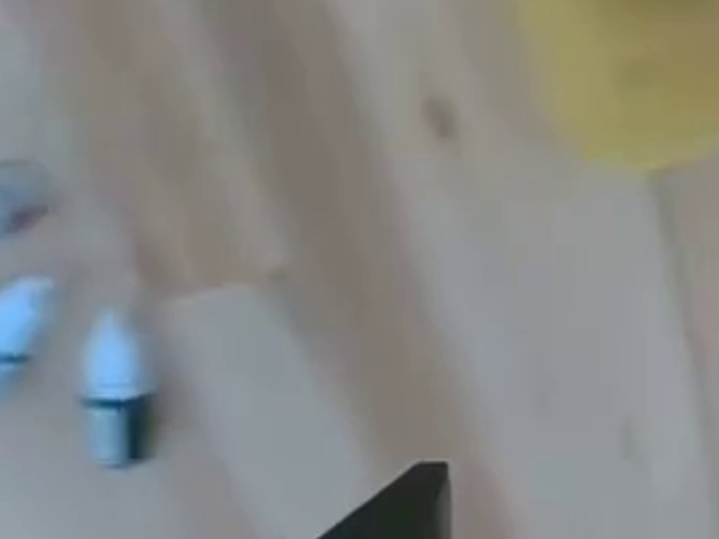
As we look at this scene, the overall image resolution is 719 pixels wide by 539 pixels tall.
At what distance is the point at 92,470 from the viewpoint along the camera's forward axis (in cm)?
30.2

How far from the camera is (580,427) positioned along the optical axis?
275 millimetres

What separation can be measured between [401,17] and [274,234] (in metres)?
0.073

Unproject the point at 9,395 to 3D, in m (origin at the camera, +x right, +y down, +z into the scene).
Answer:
(-0.110, 0.041, 0.297)

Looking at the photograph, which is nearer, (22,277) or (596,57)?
(596,57)

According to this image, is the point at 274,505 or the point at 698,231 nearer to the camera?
the point at 698,231

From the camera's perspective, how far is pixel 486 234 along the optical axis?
0.260 metres

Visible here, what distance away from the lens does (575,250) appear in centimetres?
25.8

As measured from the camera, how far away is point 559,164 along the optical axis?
0.251 metres

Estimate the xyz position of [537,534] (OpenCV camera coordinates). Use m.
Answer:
(0.061, 0.091, 0.288)

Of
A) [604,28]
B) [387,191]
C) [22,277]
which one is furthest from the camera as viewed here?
[22,277]

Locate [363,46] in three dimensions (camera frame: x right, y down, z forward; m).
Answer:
(0.002, -0.061, 0.250)

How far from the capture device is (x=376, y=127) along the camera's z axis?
256 mm

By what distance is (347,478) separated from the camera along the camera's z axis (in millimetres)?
291

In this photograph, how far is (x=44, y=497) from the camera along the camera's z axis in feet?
1.009

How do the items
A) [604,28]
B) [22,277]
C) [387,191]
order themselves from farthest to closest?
[22,277], [387,191], [604,28]

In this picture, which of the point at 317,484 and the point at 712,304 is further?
the point at 317,484

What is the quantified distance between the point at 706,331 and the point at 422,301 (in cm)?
9.0

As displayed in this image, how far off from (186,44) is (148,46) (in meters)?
0.010

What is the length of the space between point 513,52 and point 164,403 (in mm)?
155

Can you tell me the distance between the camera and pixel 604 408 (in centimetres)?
27.1

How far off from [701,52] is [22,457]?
0.248m

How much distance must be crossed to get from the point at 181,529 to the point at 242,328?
0.079 meters
